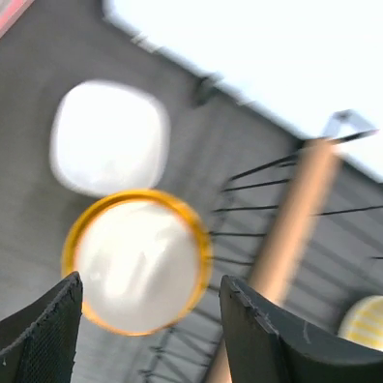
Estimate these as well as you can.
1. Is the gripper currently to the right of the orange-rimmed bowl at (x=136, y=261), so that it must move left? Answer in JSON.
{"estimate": true}
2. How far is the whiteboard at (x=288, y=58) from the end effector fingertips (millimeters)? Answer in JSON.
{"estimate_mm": 334}
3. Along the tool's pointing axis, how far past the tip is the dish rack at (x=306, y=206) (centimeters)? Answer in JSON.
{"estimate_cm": 8.5}
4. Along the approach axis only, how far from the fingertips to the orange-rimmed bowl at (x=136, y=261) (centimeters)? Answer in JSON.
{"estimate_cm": 9.4}
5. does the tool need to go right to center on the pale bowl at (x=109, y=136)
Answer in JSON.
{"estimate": false}
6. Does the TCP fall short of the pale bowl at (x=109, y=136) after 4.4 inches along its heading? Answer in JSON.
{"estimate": true}
